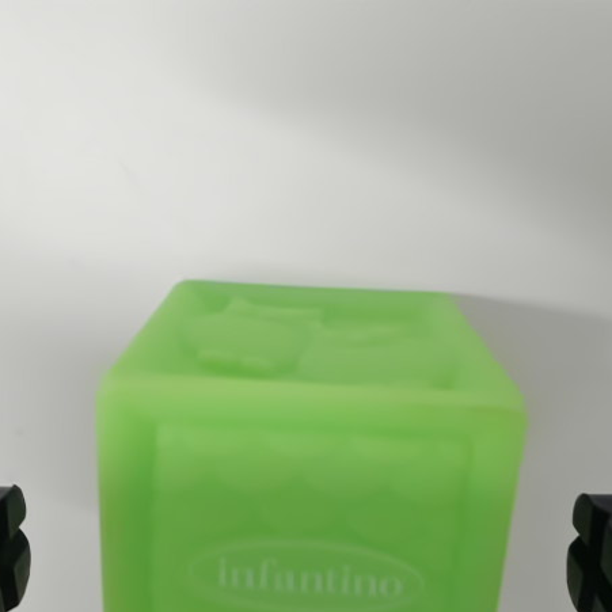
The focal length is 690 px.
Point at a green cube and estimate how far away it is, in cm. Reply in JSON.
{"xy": [310, 447], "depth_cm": 8.7}
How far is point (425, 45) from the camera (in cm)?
12.0
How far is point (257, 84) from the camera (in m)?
0.121
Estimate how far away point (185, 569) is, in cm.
9.2
